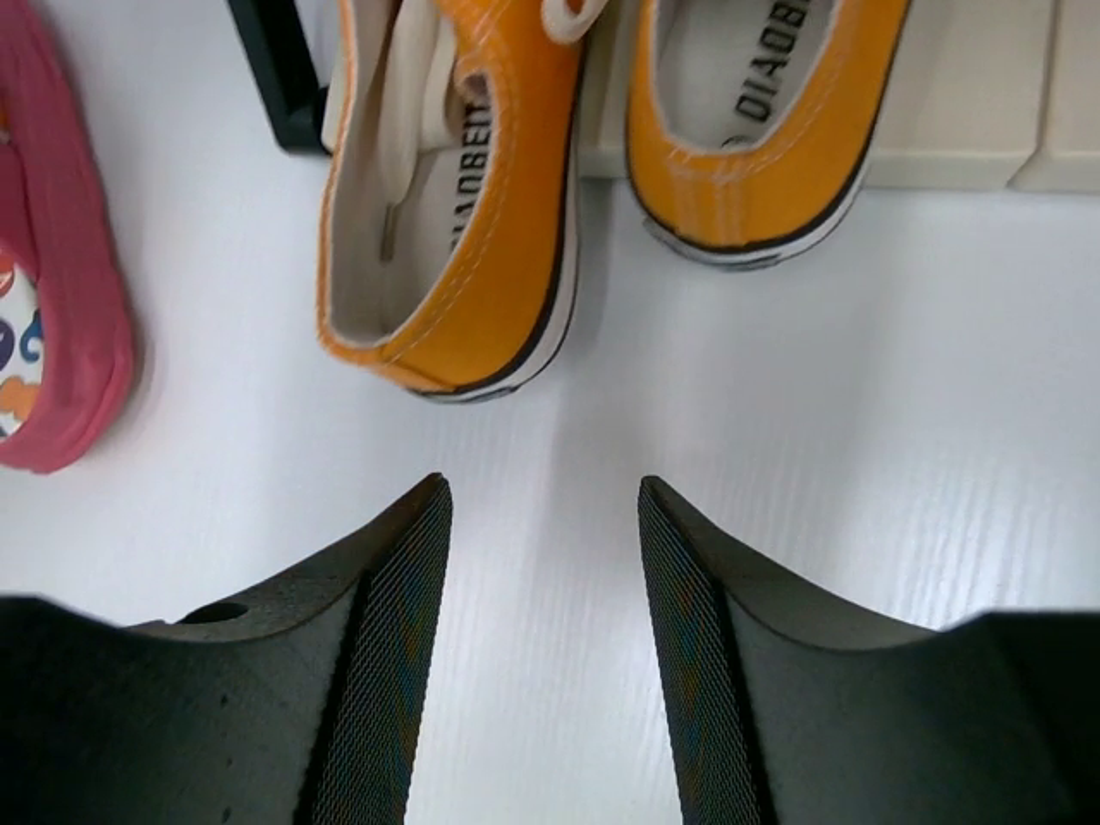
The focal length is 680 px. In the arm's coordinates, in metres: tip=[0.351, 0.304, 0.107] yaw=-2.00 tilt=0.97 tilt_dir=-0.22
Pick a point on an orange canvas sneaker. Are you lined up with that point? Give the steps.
Orange canvas sneaker: pixel (449, 210)
Spot straight below the gripper: (619, 479)
Offset right in the image ≈ -0.043 m
Offset up in the image ≈ 0.082 m
Image right, in the arm's axes = (cos(yaw), sin(yaw)) = (cos(-2.00), sin(-2.00)) = (-0.416, -0.909)
Image up, in the arm's axes = (-sin(yaw), cos(yaw)) = (0.909, -0.416)
Move = offset right × image right + offset up × image up = -0.043 × (-0.416, -0.909) + 0.082 × (0.909, -0.416) = (0.092, 0.005) m
Target = tip + move = (0.351, 0.304) + (0.092, 0.005) = (0.443, 0.309) m
Distance to move = √(0.092² + 0.005²) = 0.092 m
Lined up (within 0.02 m)? 0.092 ≥ 0.02, so no
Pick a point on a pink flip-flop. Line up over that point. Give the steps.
Pink flip-flop: pixel (66, 339)
Spot straight below the gripper: (619, 479)
Offset right in the image ≈ -0.219 m
Offset up in the image ≈ 0.051 m
Image right, in the arm's axes = (cos(yaw), sin(yaw)) = (cos(-2.00), sin(-2.00)) = (-0.416, -0.909)
Image up, in the arm's axes = (-sin(yaw), cos(yaw)) = (0.909, -0.416)
Move = offset right × image right + offset up × image up = -0.219 × (-0.416, -0.909) + 0.051 × (0.909, -0.416) = (0.137, 0.178) m
Target = tip + move = (0.351, 0.304) + (0.137, 0.178) = (0.488, 0.482) m
Distance to move = √(0.137² + 0.178²) = 0.225 m
Lined up already (within 0.02 m)? 0.225 ≥ 0.02, so no
